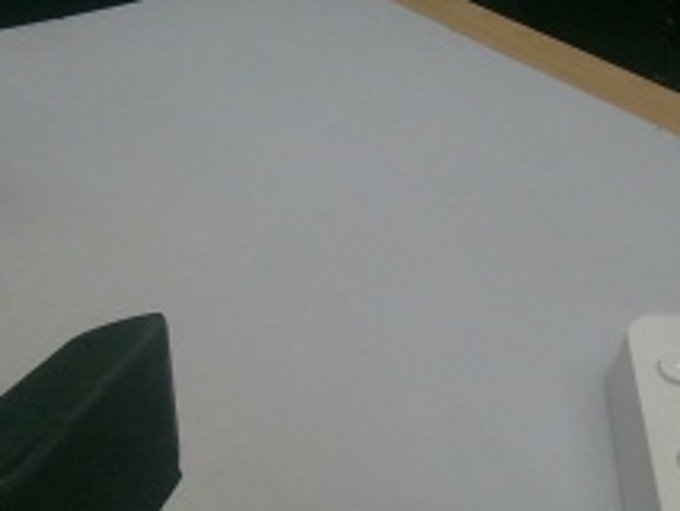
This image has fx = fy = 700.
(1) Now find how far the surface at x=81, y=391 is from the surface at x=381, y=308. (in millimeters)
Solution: Around 254 mm
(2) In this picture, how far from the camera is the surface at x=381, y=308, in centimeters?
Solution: Around 32.2 cm
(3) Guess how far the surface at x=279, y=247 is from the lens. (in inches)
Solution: Around 14.1 in
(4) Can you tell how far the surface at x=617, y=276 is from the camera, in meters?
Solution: Around 0.340 m
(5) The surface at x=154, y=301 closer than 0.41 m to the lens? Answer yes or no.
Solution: Yes
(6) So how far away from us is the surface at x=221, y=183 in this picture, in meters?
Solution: Around 0.404 m
